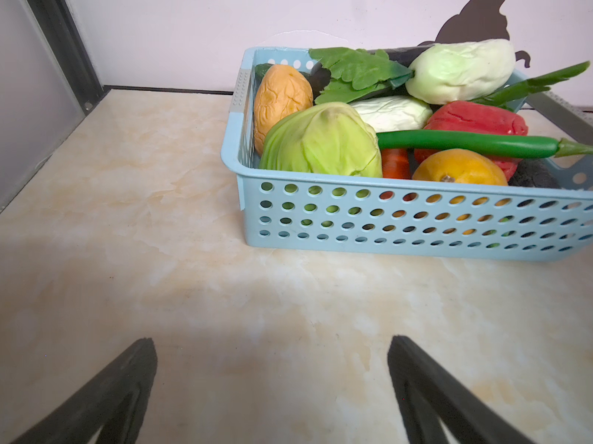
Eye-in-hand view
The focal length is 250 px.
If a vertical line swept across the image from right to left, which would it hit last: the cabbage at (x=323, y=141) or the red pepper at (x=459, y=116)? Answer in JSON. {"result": "the cabbage"}
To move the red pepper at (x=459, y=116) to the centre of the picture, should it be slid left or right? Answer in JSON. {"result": "left"}
